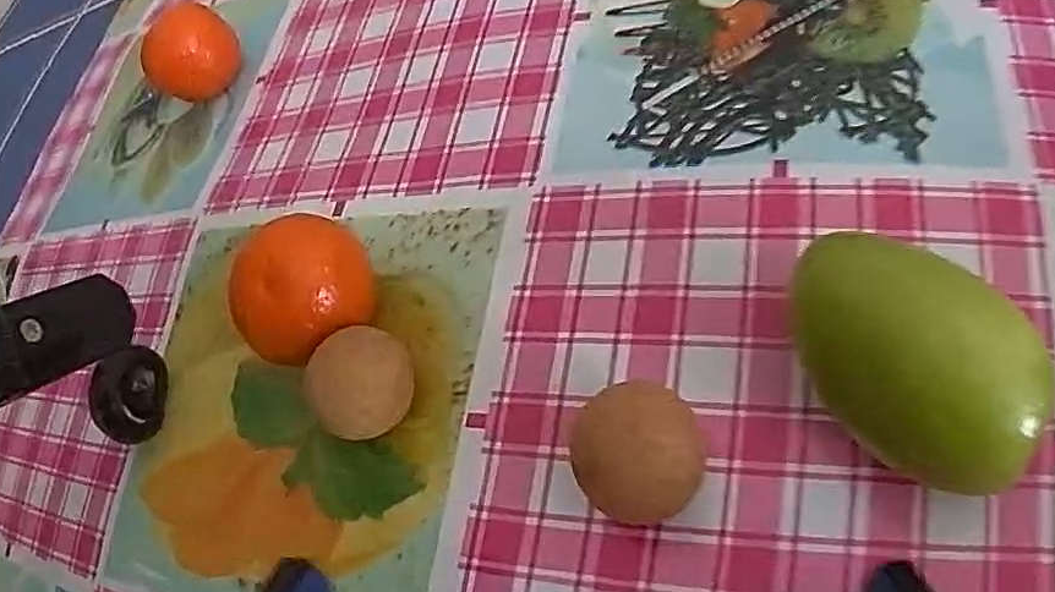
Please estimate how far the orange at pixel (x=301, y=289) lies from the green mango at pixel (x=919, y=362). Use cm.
13.0

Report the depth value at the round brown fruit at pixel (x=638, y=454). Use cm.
13.3

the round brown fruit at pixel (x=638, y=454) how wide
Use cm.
2.7

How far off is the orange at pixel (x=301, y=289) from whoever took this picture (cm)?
16.2

